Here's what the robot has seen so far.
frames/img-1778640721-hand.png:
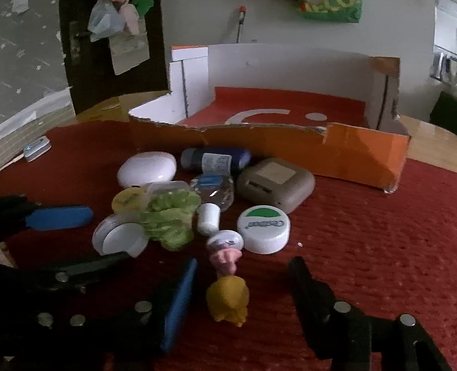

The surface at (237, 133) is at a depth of eighteen centimetres.
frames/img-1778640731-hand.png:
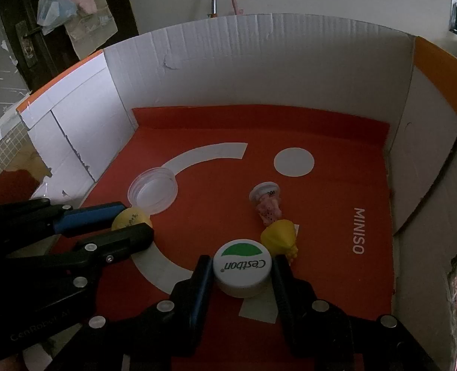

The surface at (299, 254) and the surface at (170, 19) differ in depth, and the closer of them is the surface at (299, 254).
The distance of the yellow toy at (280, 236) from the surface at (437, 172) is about nine centimetres.
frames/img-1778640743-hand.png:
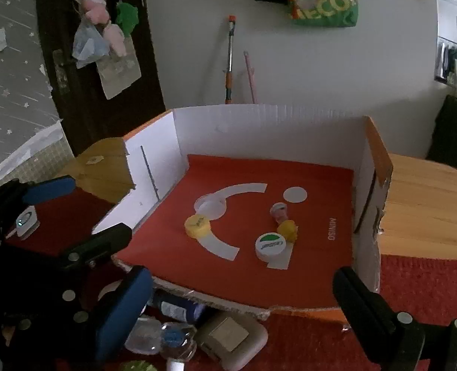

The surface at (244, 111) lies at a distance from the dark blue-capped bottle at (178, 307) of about twenty-five centimetres.
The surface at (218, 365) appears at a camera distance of fourteen centimetres.
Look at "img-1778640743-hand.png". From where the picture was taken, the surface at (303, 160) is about thirty centimetres away.
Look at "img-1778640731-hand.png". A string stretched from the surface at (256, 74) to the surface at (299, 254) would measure fourteen centimetres.
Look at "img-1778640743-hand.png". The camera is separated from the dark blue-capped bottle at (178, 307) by seventeen centimetres.
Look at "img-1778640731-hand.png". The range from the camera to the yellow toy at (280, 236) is twelve centimetres.
